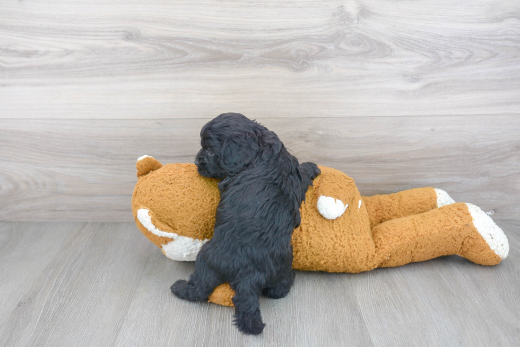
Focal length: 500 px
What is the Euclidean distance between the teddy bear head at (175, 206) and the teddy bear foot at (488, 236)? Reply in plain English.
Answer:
Roughly 45.0 centimetres.
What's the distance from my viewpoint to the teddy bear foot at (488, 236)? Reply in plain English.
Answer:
Close to 72.8 centimetres.
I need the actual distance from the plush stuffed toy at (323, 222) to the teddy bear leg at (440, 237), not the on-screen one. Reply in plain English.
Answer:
approx 17.2 centimetres
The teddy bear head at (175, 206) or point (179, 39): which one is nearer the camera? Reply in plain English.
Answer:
That's the teddy bear head at (175, 206).
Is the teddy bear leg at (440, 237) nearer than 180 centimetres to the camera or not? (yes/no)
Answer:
Yes
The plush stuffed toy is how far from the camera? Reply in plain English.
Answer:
Its depth is about 71.6 centimetres.
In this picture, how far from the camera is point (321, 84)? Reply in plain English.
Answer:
Maybe 82.6 centimetres.
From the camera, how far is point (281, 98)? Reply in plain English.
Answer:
Its depth is about 83.3 centimetres.
